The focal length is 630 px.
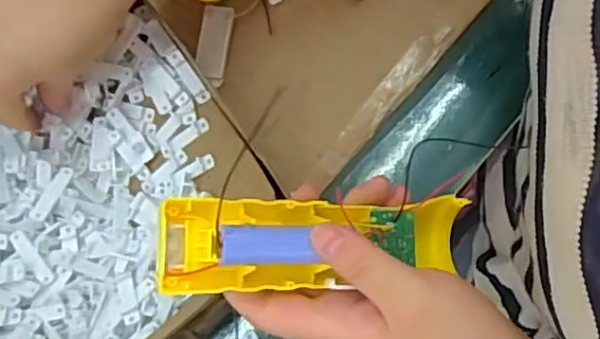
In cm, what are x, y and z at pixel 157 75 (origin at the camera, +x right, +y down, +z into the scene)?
(-9.1, -6.1, 43.3)

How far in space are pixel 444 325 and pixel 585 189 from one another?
86 mm

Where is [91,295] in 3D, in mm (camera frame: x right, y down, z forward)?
(-124, 76, 409)

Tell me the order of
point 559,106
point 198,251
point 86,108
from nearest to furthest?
point 559,106 → point 198,251 → point 86,108

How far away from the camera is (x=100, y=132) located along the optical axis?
0.44m

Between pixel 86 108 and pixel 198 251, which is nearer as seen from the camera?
pixel 198 251

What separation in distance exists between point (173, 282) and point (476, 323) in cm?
13.8

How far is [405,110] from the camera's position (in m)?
0.44

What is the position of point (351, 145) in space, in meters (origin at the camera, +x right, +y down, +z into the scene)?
(0.037, -0.017, 0.437)

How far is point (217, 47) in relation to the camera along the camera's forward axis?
0.45 metres

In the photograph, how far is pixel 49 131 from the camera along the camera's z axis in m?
0.43

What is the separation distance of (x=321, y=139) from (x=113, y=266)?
154 mm

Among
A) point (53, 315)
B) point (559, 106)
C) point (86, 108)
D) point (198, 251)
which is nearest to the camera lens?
point (559, 106)

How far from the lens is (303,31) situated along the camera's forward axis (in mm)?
450

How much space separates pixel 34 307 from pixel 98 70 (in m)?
0.15

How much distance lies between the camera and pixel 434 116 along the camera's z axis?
1.432ft

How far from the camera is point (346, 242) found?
0.29 m

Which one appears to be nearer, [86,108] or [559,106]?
[559,106]

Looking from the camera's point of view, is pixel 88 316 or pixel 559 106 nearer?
pixel 559 106

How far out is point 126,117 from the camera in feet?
1.45

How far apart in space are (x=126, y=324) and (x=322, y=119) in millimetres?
179

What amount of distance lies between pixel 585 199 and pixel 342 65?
0.782 ft

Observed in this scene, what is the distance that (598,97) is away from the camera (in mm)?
241
